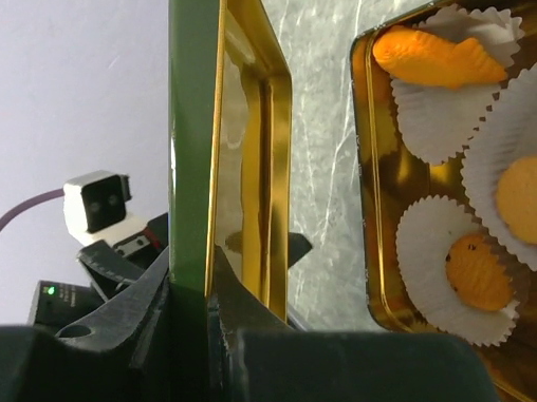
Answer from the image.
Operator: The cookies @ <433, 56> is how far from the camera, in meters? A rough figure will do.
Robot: 0.20 m
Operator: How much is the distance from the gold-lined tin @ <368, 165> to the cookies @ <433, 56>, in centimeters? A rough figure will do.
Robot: 7 cm
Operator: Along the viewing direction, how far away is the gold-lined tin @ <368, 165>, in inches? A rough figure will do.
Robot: 9 in
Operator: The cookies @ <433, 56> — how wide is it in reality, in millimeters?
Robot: 24 mm
